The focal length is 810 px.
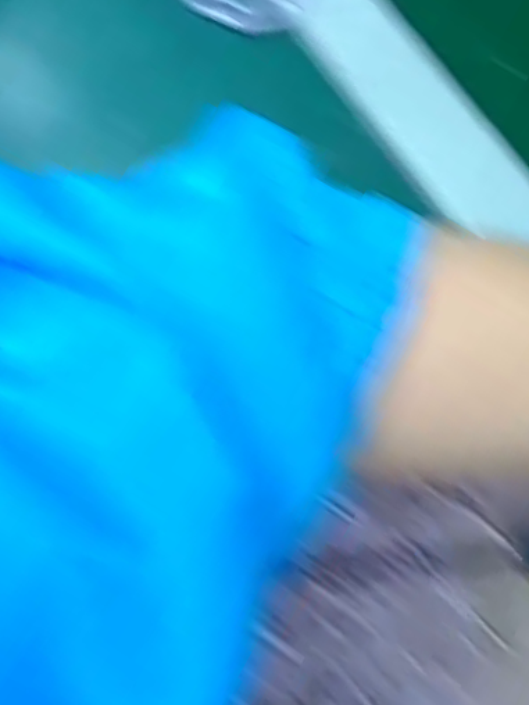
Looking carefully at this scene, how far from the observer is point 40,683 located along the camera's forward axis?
163mm

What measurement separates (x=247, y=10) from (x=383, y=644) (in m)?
0.279

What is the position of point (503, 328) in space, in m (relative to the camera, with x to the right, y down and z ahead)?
(0.061, -0.007, 0.203)

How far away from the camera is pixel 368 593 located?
304mm

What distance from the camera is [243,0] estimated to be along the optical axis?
37.9cm

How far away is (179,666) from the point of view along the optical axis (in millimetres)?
172

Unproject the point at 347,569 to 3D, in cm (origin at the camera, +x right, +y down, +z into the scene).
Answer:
(3.1, 7.1, 30.4)

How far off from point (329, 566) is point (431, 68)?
224 millimetres

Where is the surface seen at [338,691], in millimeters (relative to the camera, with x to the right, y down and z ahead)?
(27, 108, 301)

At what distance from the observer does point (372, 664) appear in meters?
0.303

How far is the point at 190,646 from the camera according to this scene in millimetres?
173

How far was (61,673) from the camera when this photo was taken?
16.4 cm

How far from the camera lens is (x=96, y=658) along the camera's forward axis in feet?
0.545

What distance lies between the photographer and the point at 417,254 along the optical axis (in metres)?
0.208
